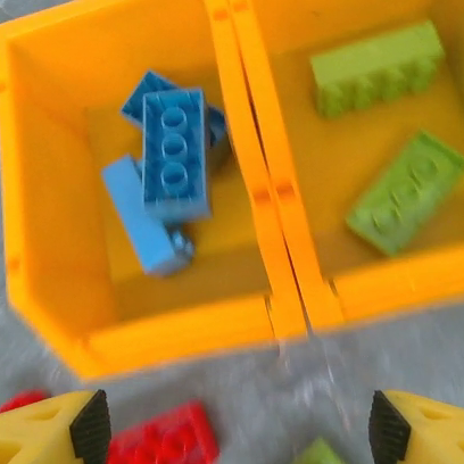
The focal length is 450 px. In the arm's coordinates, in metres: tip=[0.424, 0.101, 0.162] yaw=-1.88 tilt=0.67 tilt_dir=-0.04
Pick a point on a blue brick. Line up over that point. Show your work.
Blue brick: pixel (163, 250)
Spot straight below the gripper: (296, 362)
Error right in the picture ≈ -0.064 m
Error up in the picture ≈ 0.057 m
Picture right, in the arm's axes = (cos(yaw), sin(yaw)) = (cos(-1.88), sin(-1.88)) = (-0.304, -0.953)
Picture up, in the arm's axes = (-sin(yaw), cos(yaw)) = (0.953, -0.304)
Move = error right * picture right + error up * picture up = -0.064 * (-0.304, -0.953) + 0.057 * (0.953, -0.304) = (0.074, 0.044) m
New position = tip + move = (0.424, 0.101) + (0.074, 0.044) = (0.498, 0.145) m
Length of the move = sqrt(0.074^2 + 0.044^2) = 0.086 m
Lined up before the move (within 0.02 m)? 0.086 >= 0.02, so no
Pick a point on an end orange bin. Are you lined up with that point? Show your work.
End orange bin: pixel (69, 60)
Spot straight below the gripper: (296, 362)
Error right in the picture ≈ -0.111 m
Error up in the picture ≈ 0.157 m
Picture right, in the arm's axes = (cos(yaw), sin(yaw)) = (cos(-1.88), sin(-1.88)) = (-0.304, -0.953)
Picture up, in the arm's axes = (-sin(yaw), cos(yaw)) = (0.953, -0.304)
Move = error right * picture right + error up * picture up = -0.111 * (-0.304, -0.953) + 0.157 * (0.953, -0.304) = (0.183, 0.058) m
New position = tip + move = (0.424, 0.101) + (0.183, 0.058) = (0.607, 0.159) m
Length of the move = sqrt(0.183^2 + 0.058^2) = 0.192 m
Lined up (within 0.02 m)? 0.192 >= 0.02, so no
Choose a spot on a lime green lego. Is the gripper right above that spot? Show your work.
Lime green lego: pixel (427, 171)
Spot straight below the gripper: (296, 362)
Error right in the picture ≈ 0.071 m
Error up in the picture ≈ 0.098 m
Picture right, in the arm's axes = (cos(yaw), sin(yaw)) = (cos(-1.88), sin(-1.88)) = (-0.304, -0.953)
Picture up, in the arm's axes = (-sin(yaw), cos(yaw)) = (0.953, -0.304)
Move = error right * picture right + error up * picture up = 0.071 * (-0.304, -0.953) + 0.098 * (0.953, -0.304) = (0.072, -0.097) m
New position = tip + move = (0.424, 0.101) + (0.072, -0.097) = (0.496, 0.004) m
Length of the move = sqrt(0.072^2 + (-0.097)^2) = 0.121 m
Lined up (within 0.02 m)? 0.121 >= 0.02, so no
